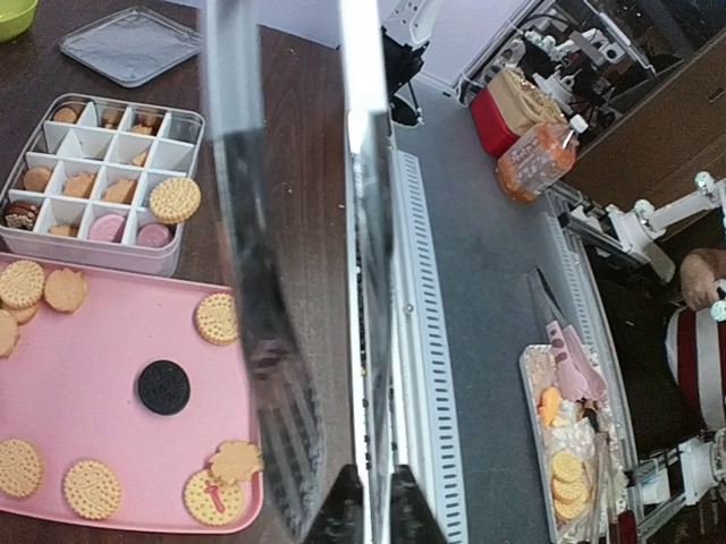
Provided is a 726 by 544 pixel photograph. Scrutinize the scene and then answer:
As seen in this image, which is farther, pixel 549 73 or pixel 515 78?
pixel 549 73

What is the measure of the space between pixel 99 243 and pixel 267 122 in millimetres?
303

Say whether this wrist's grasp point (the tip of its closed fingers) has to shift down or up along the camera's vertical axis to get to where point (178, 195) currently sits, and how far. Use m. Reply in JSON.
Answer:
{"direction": "up", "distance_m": 0.130}

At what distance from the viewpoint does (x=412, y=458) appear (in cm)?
36.5

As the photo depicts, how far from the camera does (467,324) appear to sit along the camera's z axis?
485 mm

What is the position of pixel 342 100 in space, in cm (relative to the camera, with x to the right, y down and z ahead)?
(-5.2, -30.7, 58.7)

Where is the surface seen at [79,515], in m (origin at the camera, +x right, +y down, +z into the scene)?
(-0.223, 0.176, 0.195)

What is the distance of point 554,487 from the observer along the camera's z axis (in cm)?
40.7

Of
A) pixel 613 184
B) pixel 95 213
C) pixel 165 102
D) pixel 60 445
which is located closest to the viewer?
pixel 60 445

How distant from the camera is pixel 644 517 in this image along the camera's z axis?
0.498m

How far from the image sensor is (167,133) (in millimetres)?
352

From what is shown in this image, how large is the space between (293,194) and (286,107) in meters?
0.169

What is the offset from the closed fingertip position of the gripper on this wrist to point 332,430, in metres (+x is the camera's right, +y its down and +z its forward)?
(-0.039, 0.085, 0.251)

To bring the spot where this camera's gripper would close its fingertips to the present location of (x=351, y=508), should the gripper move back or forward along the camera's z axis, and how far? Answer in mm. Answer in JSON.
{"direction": "back", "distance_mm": 20}

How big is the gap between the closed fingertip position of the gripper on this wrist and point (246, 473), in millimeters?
220

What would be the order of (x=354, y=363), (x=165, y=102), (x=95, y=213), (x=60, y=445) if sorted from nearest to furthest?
(x=60, y=445)
(x=95, y=213)
(x=354, y=363)
(x=165, y=102)

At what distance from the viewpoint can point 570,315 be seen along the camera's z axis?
61.8 cm

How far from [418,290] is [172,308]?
283 mm

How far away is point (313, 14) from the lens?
23.98 inches

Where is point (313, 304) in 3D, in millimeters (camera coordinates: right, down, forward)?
(-62, 21, 395)

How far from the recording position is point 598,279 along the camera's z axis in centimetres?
80.2

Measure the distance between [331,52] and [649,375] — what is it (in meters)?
0.995

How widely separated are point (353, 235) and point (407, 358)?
0.531ft

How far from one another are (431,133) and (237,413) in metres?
0.572

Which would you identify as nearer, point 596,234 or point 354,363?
point 354,363

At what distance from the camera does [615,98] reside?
2.931m

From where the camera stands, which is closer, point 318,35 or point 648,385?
point 318,35
